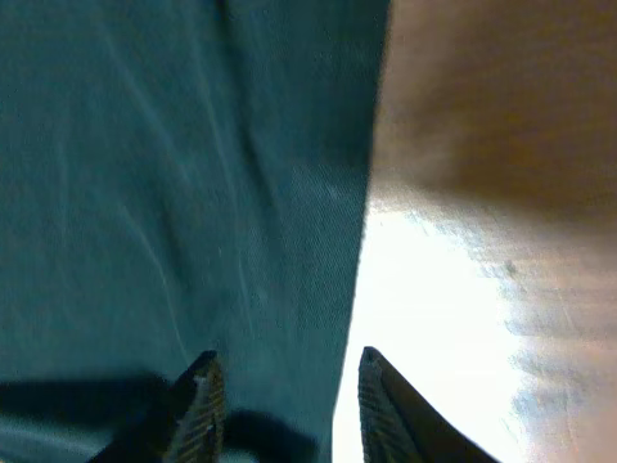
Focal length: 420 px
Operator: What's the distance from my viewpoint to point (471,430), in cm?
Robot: Roughly 15.1 centimeters
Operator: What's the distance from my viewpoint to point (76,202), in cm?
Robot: Roughly 19.8 centimeters
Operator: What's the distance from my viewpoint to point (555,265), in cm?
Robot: Roughly 12.8 centimeters
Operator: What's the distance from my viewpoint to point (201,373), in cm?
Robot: Roughly 7.8 centimeters
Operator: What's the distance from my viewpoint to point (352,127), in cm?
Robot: Roughly 14.0 centimeters
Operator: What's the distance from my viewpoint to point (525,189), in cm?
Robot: Roughly 12.6 centimeters
